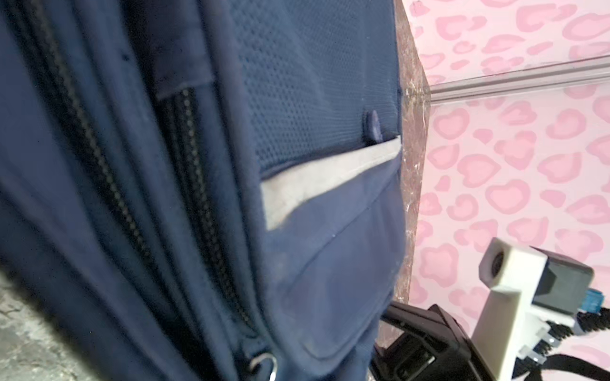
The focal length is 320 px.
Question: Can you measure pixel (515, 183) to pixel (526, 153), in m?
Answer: Approx. 0.062 m.

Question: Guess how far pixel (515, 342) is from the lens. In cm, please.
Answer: Approx. 23.6 cm.

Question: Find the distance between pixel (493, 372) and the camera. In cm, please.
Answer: Approx. 23.6 cm.

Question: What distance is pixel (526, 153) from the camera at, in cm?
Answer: Approx. 78.7 cm.

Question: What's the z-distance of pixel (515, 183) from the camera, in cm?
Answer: Approx. 78.0 cm.

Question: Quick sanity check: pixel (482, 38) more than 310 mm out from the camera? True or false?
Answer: True.

